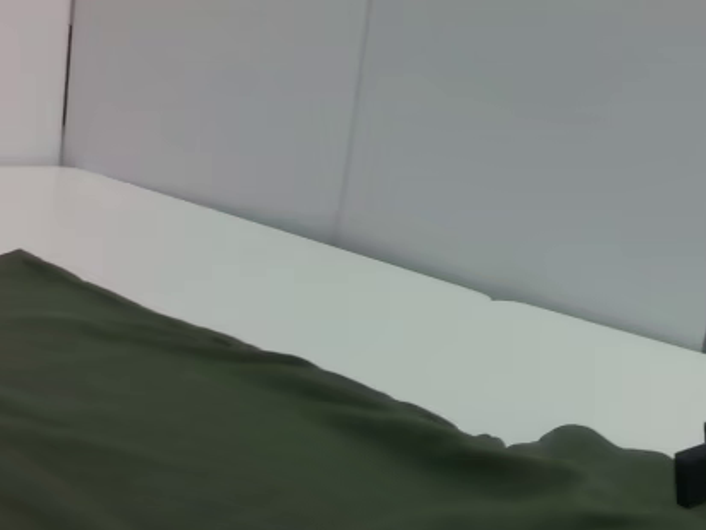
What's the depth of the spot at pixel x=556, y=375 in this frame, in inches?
28.3 in

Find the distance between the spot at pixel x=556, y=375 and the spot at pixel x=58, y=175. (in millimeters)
694 mm

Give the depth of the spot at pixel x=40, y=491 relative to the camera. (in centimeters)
43.3 cm

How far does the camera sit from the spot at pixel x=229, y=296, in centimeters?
79.6 cm

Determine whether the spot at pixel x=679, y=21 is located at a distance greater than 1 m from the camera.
Nope

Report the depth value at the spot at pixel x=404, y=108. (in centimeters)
99.8 cm

